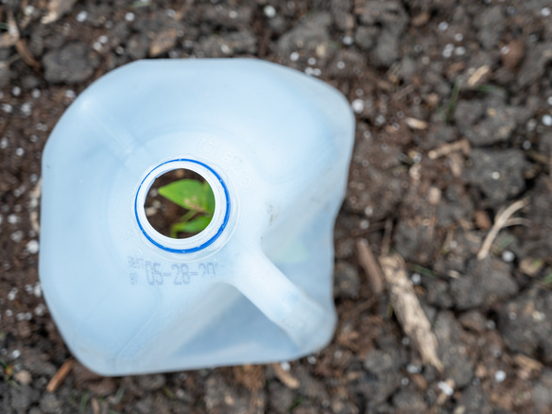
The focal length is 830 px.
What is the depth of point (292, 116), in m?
0.409
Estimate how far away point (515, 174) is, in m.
0.485
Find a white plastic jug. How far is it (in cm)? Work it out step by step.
Location: (243, 237)
Endpoints: (87, 365), (300, 73)
Apparent span = sqrt((300 - 87)^2 + (365 - 73)^2) = 361 px
Real span: about 17.2 cm
Depth = focal length * real span / apparent span = 830 * 17.2 / 361 = 39.5 cm
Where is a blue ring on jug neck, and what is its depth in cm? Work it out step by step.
Location: (220, 226)
Endpoints: (140, 230), (227, 190)
Apparent span = sqrt((227 - 140)^2 + (230 - 190)^2) = 96 px
Real span: about 4.0 cm
Depth = focal length * real span / apparent span = 830 * 4.0 / 96 = 34.6 cm
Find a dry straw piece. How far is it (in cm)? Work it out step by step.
Location: (409, 309)
Endpoints: (386, 256), (440, 371)
Apparent span = sqrt((440 - 386)^2 + (371 - 256)^2) = 127 px
Real span: about 7.4 cm
Depth = focal length * real span / apparent span = 830 * 7.4 / 127 = 48.4 cm
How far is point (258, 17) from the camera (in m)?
0.490
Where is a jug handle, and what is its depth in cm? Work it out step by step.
Location: (284, 301)
Endpoints: (241, 260), (327, 341)
Apparent span = sqrt((327 - 241)^2 + (341 - 260)^2) = 118 px
Real span: about 5.3 cm
Depth = focal length * real span / apparent span = 830 * 5.3 / 118 = 37.3 cm
